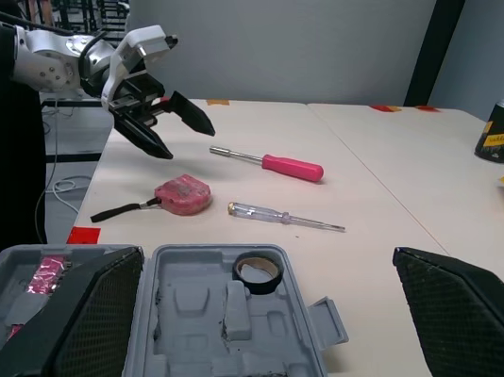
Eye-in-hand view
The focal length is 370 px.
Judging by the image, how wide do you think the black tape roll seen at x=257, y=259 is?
4.5 cm.
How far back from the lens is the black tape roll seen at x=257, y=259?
33.0 cm.
